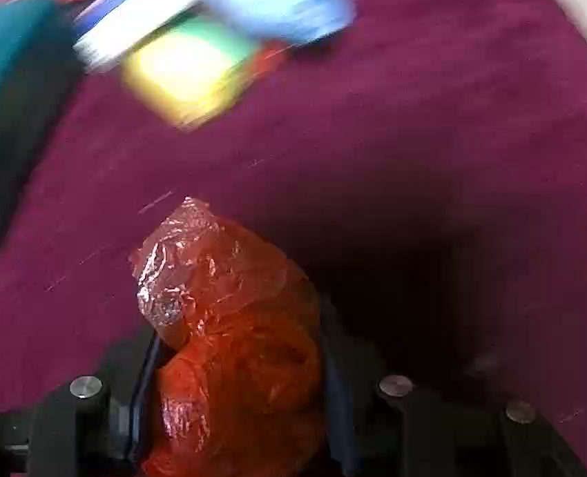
Q1. what is distance of the spot at [146, 264] to the camera
Give it in inches. Round it. Don't use digits.
A1. Four inches.

Q2. The maroon tablecloth seen at [449, 116] — depth, in inches? Round it. Don't use digits.
A2. Six inches.

Q3. what is distance of the crumpled red plastic bag seen at [235, 364] to the camera
Give it in inches. Round it. Don't use digits.
A3. Three inches.

Q4. Which sits closer to the camera, the spot at [464, 340] or the spot at [75, 70], in this frame?
A4. The spot at [464, 340].

Q5. What distance is the spot at [229, 360] from the camera at, in inches? Round it. Don't use digits.
A5. Three inches.

Q6. Quick check: how far is the crumpled red plastic bag seen at [235, 364] from the maroon tablecloth seen at [449, 116], in inches? Round it. Don't use digits.
A6. Five inches.

Q7. Of the spot at [345, 309] and the spot at [234, 216], which sits deeper in the scene?
A7. The spot at [234, 216].

Q8. Depth of the spot at [503, 131] from the viewer, in inches? Round it. Don't use digits.
A8. Six inches.

